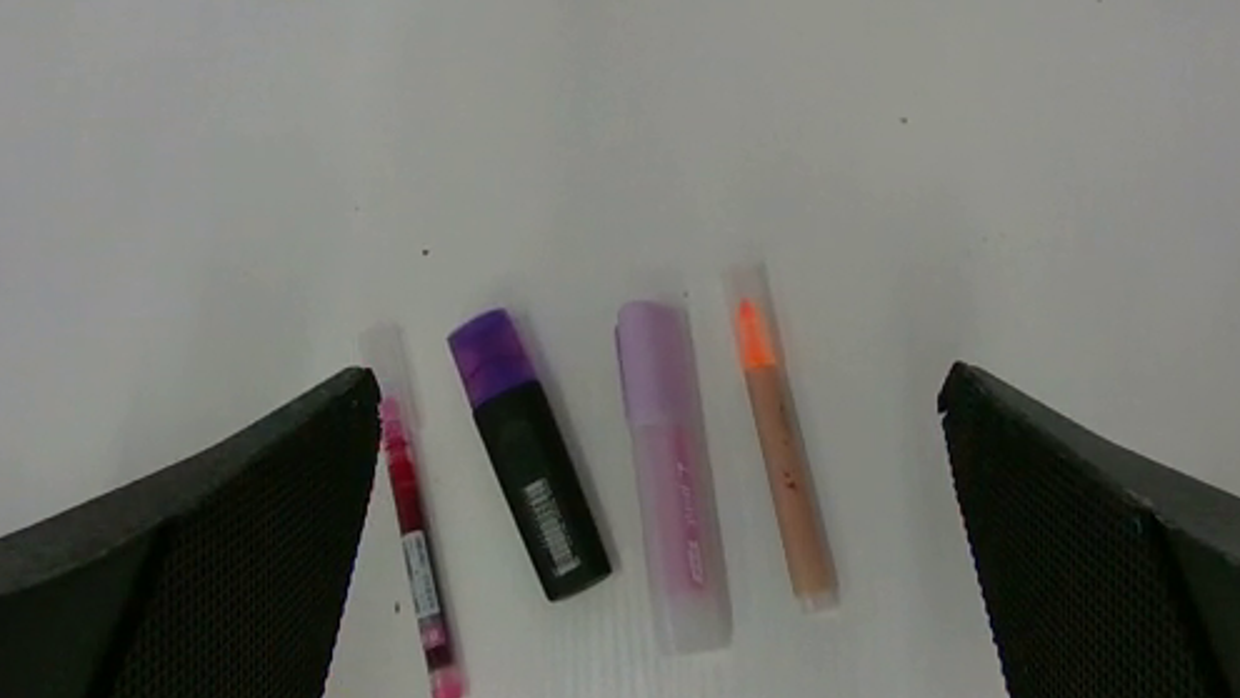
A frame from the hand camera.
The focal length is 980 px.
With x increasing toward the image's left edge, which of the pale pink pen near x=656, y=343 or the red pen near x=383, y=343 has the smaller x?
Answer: the pale pink pen
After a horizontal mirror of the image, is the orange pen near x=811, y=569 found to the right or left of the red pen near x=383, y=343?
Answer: left
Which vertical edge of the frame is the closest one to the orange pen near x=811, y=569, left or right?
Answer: right
